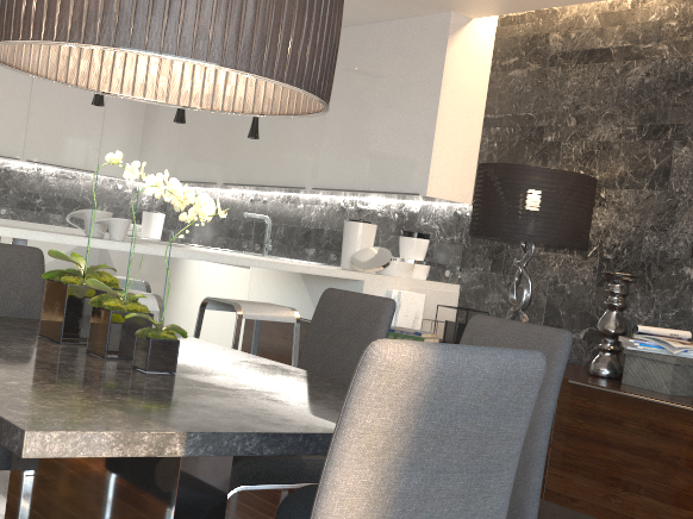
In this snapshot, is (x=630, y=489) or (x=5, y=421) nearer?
(x=5, y=421)

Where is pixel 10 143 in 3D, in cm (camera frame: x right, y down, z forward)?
(-258, -89, 812)

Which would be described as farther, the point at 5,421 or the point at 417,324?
the point at 417,324

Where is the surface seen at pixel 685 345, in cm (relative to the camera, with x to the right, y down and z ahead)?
(142, 36, 435)

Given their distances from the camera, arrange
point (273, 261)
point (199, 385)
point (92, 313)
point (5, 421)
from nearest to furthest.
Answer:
point (5, 421) < point (199, 385) < point (92, 313) < point (273, 261)

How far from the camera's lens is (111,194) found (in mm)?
8997

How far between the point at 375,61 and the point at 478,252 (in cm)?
134

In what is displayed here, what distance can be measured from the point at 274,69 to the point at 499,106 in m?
3.92

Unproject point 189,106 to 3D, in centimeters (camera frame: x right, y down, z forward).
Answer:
(-42, -41, 286)

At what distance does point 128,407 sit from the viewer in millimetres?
1816

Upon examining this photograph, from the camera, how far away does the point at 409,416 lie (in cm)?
151

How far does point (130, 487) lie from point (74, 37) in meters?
0.94

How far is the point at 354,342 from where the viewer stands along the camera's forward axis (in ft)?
10.5

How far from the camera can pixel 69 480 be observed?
2.47 m

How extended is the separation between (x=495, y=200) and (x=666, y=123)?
90 centimetres

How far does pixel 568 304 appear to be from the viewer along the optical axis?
5390 millimetres

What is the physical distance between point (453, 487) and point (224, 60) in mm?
1005

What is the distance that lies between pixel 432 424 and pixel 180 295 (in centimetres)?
582

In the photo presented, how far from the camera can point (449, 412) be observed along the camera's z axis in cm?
155

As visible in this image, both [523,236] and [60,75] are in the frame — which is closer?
[60,75]

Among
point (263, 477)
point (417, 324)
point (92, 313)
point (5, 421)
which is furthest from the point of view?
point (417, 324)

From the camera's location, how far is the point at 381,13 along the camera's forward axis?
612cm

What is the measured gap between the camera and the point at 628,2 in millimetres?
5298
